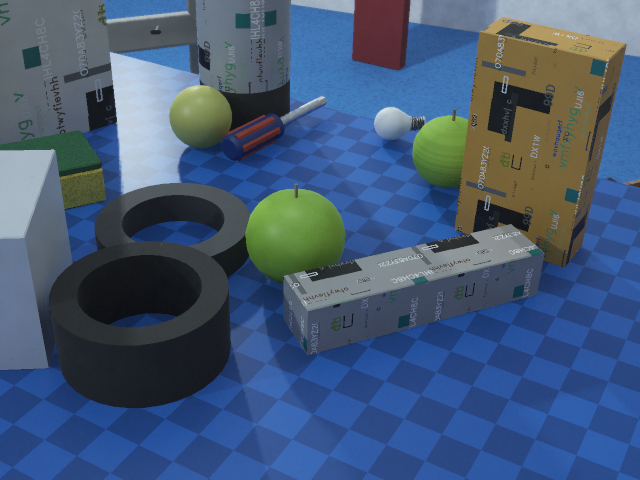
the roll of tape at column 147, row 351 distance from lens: 0.503 m
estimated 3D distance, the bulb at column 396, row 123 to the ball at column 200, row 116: 0.181 m
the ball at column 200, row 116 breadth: 0.055 m
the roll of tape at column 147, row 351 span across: 0.104 m
